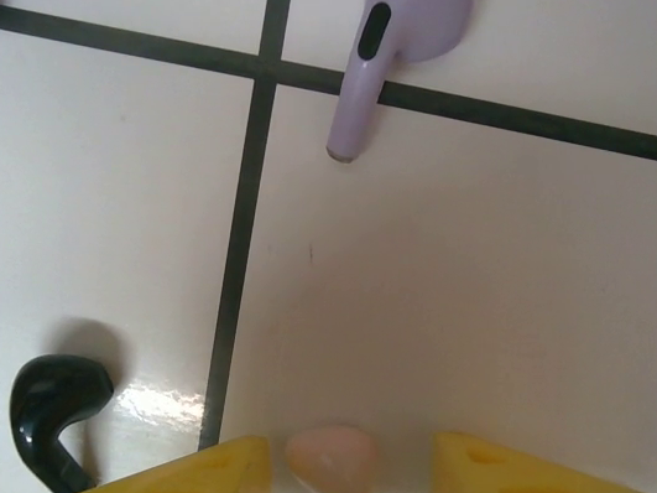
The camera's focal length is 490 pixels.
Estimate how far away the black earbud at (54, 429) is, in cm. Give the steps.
Actual span ≈ 2.5 cm
Endpoints: (44, 483), (69, 355)
Span in the image = √((69 − 44)² + (483 − 355)²) = 130 px
Depth = focal length × actual span / span in the image = 490 × 2.5 / 130 = 9.4 cm
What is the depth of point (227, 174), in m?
0.087
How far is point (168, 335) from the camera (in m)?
0.094
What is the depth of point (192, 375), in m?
0.095
